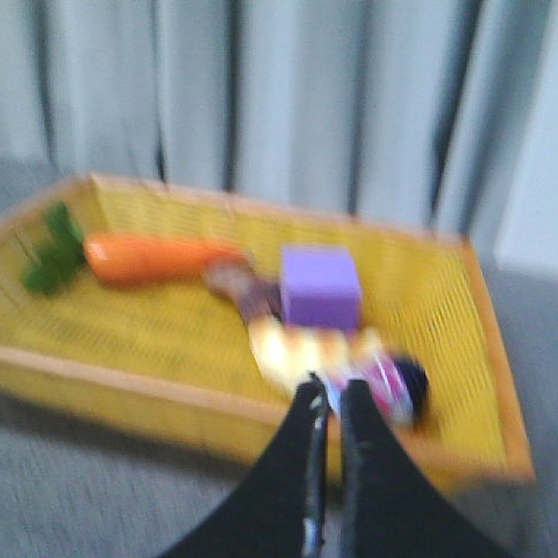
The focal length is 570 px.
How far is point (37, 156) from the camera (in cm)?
76.2
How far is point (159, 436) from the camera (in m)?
0.369
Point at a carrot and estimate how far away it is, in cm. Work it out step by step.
Location: (124, 260)
Opposite edges: (87, 259), (245, 259)
Size in pixels = 245 - 87 = 158 px
Real size ≈ 13.7 cm
Depth = focal length · real size / size in pixels = 570 · 13.7 / 158 = 49.4 cm
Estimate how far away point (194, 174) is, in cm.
72.2
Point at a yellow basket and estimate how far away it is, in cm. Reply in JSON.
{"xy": [150, 360], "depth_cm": 43.3}
